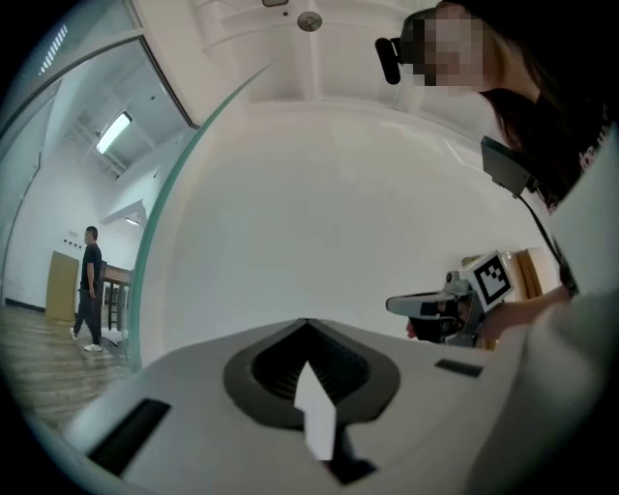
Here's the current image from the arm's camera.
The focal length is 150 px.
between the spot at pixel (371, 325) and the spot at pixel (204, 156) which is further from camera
The spot at pixel (204, 156).
